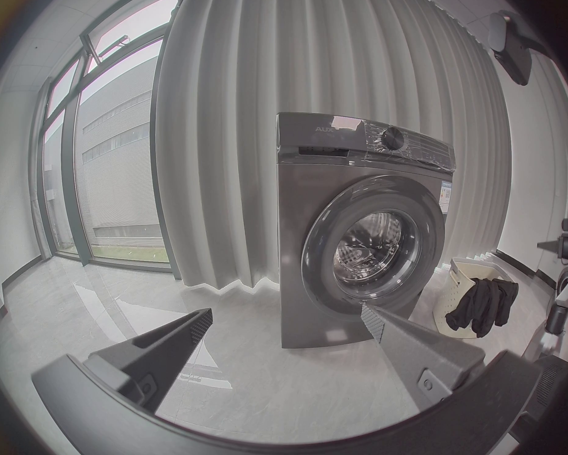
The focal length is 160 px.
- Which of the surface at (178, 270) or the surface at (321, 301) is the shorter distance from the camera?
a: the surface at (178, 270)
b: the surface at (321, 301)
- b
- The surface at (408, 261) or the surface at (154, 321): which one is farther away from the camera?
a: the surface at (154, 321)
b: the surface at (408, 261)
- a
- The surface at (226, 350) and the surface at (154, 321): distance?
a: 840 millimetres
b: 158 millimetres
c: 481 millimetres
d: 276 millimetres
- c
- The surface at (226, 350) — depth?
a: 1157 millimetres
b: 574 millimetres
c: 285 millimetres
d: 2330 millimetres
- b
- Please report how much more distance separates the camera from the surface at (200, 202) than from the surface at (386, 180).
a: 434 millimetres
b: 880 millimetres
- a
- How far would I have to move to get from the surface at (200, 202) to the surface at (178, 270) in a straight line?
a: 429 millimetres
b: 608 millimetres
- b
